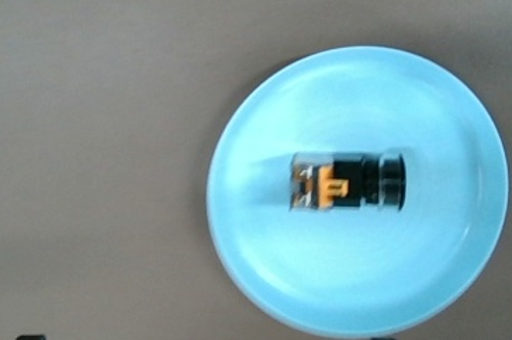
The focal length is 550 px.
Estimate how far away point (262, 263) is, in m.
0.358
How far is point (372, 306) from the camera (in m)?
0.362
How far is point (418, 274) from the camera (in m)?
0.358
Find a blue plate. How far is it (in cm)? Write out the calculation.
Pixel: (348, 271)
Opposite edges: (207, 191), (507, 191)
Span in the image = 507 - 207 = 300 px
Real span ≈ 18.6 cm
Depth = focal length × real span / span in the image = 550 × 18.6 / 300 = 34.1 cm
